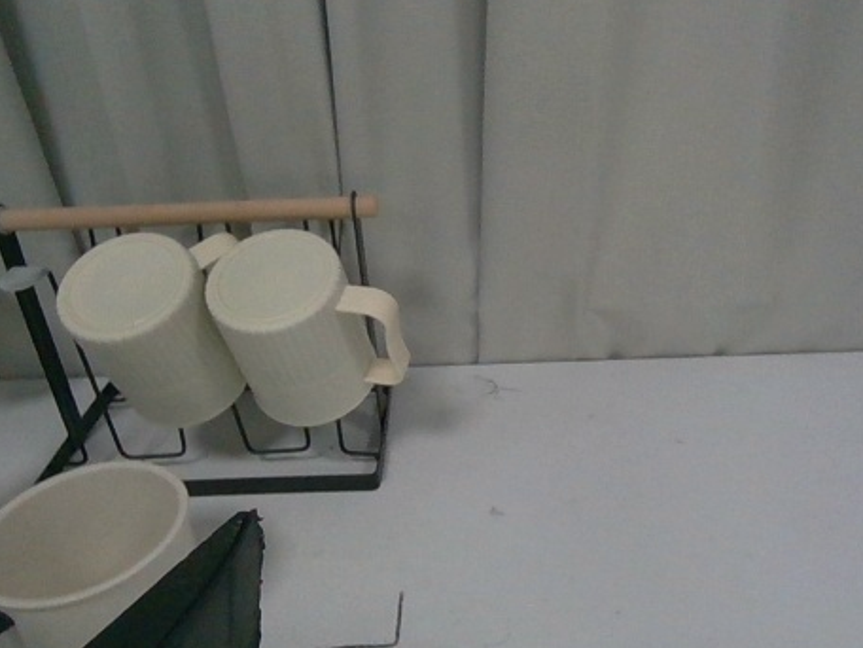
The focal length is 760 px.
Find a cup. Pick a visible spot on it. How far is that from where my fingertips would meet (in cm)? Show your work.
Where the fingertips would meet: at (537, 516), depth ~ 10.0 cm
Cup: at (284, 307), depth ~ 39.5 cm
Forward = object depth - fingertip depth = 39.5 - 10.0 = 29.5 cm
Right of the fingertips ~ -10.9 cm
Down from the fingertips ~ -4.3 cm
Distance = sqrt(forward**2 + right**2 + down**2) = sqrt(29.5**2 + (-10.9)**2 + (-4.3)**2) = 31.7 cm
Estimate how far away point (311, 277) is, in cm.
40.4
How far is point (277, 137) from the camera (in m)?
0.497
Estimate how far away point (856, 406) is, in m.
0.566
